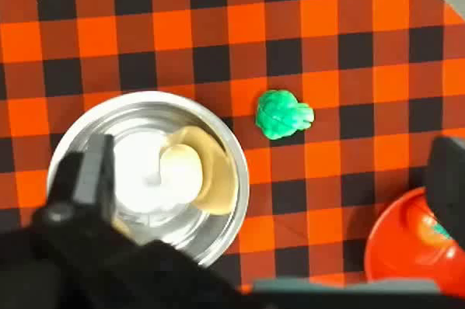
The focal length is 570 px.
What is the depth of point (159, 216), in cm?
65.0
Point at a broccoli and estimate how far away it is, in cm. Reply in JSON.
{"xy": [282, 114], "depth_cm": 61.8}
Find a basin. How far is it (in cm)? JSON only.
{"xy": [98, 112], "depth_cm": 56.8}
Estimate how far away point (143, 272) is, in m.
0.092
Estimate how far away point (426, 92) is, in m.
0.656
